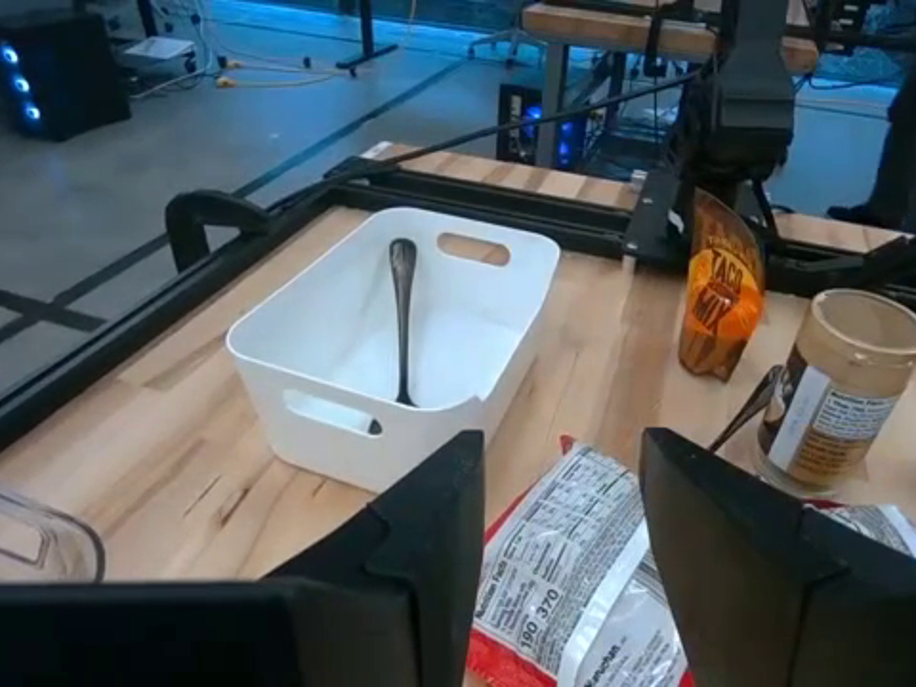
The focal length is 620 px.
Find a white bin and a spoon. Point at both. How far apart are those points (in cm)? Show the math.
White bin: at (313, 340), depth ≈ 39.4 cm
Spoon: at (403, 250), depth ≈ 45.8 cm
Difference across the image ≈ 8.1 cm
Depth difference = 45.8 - 39.4 = 6.4 cm
Total distance = √(difference across the image² + depth difference²) = √(8.1² + 6.4²) = 10.3 cm
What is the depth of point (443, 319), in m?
0.477
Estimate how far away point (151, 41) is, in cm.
373.9
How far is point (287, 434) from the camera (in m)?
0.340
